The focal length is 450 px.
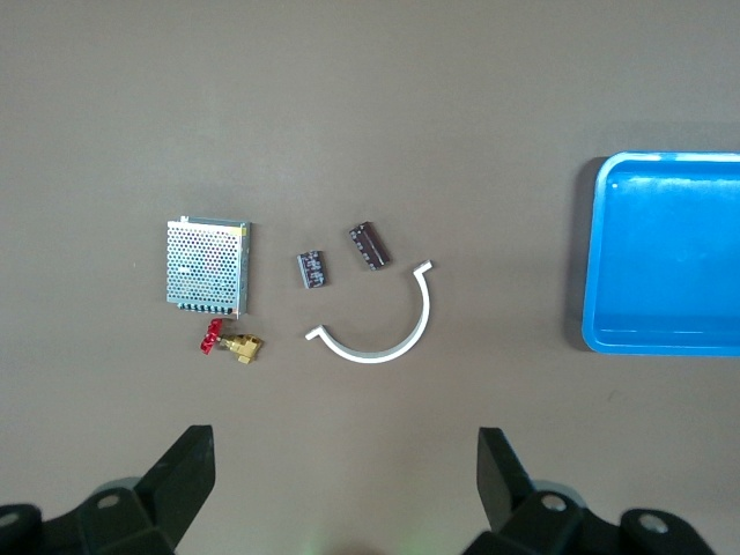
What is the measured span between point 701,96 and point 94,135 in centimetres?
80.2

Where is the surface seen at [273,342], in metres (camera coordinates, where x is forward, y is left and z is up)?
(0.644, 0.144, -0.087)

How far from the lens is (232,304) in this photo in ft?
1.961

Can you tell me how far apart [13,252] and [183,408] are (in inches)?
12.90

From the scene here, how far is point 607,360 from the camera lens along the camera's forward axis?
63.2 centimetres

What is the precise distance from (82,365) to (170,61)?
0.452 meters

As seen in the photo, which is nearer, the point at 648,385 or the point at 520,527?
the point at 520,527

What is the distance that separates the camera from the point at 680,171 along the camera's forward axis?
1.899ft

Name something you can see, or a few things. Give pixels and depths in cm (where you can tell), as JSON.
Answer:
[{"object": "brass valve", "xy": [243, 347], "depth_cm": 62.3}, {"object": "blue tray", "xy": [591, 266], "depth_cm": 57.8}, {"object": "white curved strip", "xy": [402, 348], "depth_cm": 61.5}, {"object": "metal mesh box", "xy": [207, 266]}]

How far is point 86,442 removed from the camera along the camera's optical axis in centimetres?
68.0

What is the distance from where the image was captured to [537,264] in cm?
61.3

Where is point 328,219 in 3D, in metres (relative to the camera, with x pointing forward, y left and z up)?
(0.612, 0.061, 0.086)

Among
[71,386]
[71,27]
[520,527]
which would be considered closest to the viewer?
[520,527]

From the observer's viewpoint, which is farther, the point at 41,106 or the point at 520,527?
the point at 41,106

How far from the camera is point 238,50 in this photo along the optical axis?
57.9 cm

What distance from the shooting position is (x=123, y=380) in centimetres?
66.2

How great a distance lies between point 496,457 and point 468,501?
0.625 meters

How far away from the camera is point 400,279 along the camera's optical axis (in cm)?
62.2
